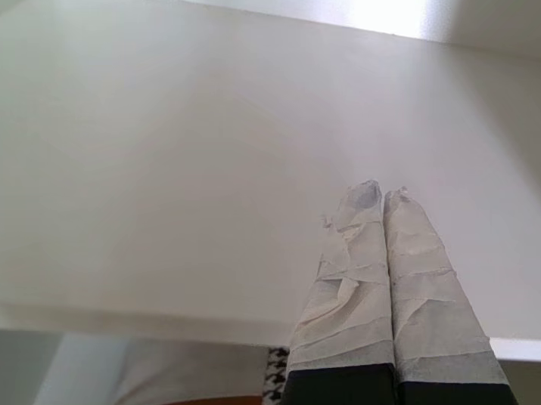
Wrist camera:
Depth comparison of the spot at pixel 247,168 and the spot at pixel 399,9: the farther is the spot at pixel 399,9.
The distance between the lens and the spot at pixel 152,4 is 26.2 inches.
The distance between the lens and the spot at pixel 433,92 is 20.9 inches.
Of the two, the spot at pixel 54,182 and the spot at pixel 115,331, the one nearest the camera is the spot at pixel 115,331.
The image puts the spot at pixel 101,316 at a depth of 10.2 inches.
